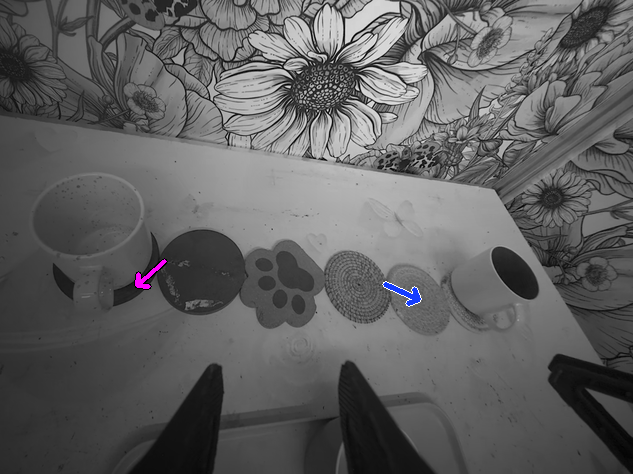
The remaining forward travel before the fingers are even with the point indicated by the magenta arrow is 193 millimetres.
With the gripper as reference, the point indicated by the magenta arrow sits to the left.
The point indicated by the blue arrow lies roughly 398 millimetres from the fingertips.
